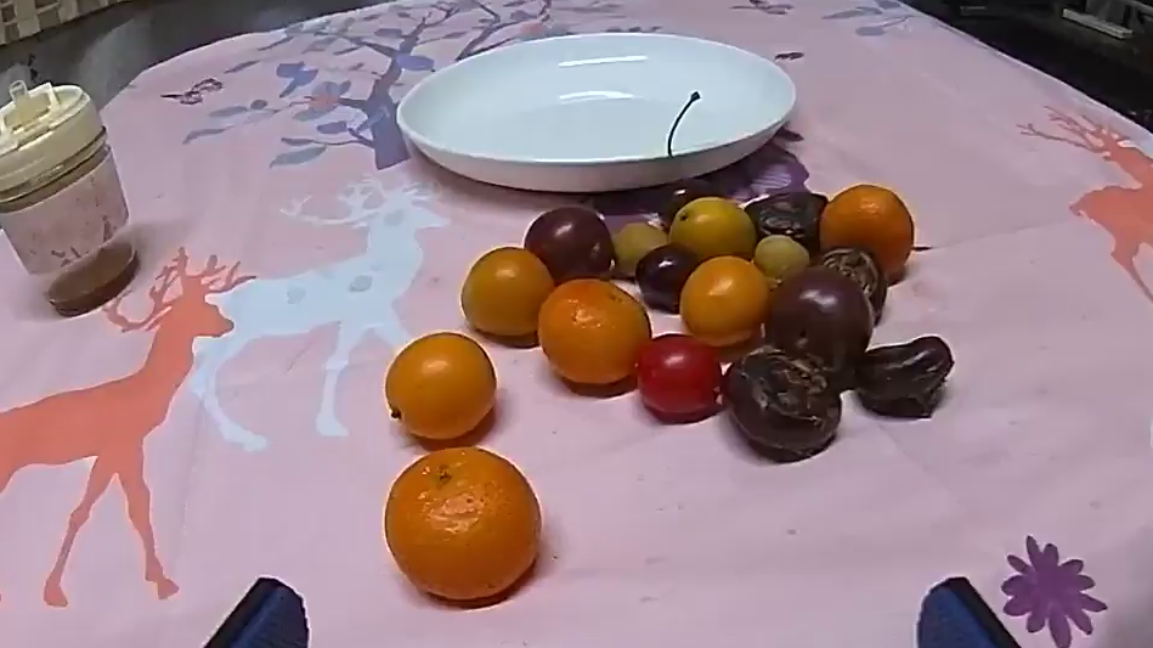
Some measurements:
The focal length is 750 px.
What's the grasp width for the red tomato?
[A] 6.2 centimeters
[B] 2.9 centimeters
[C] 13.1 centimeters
B
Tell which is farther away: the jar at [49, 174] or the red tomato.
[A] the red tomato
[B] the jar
B
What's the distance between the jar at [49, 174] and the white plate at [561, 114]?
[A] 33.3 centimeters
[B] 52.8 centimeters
A
